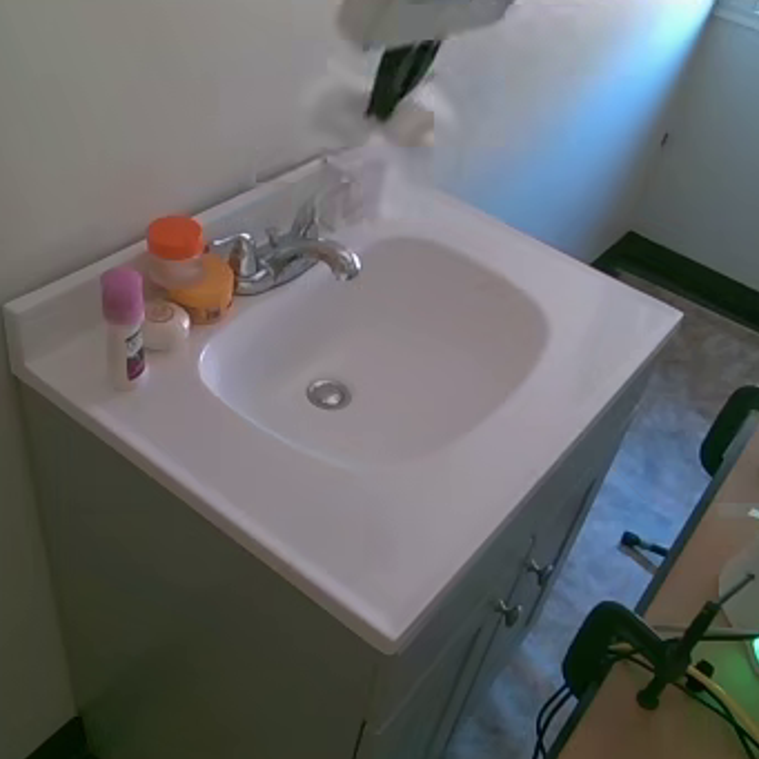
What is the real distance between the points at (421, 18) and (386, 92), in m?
0.08
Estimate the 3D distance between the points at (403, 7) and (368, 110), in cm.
12.9
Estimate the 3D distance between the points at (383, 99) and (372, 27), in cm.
11.7
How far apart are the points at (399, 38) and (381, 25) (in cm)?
3.5
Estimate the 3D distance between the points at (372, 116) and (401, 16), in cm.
12.5
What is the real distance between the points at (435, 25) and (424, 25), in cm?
1.7
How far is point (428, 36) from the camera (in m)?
0.71
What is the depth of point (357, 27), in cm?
64.4
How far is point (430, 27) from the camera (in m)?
0.70
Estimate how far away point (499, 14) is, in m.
0.77
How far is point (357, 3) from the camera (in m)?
0.64
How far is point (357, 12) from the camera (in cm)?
64.0
